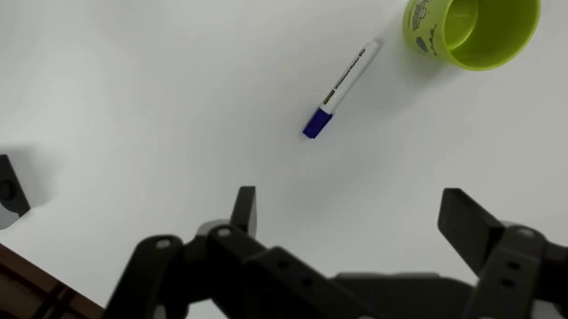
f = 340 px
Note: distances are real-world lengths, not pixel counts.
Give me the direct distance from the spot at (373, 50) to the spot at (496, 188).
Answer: roughly 10.7 inches
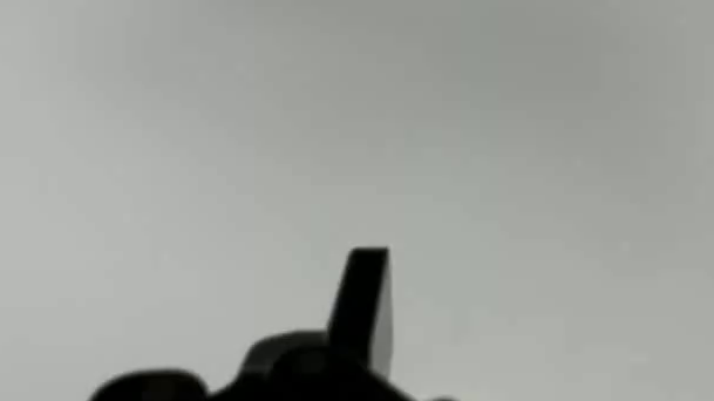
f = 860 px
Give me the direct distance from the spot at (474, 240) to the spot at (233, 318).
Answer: roughly 6.7 inches
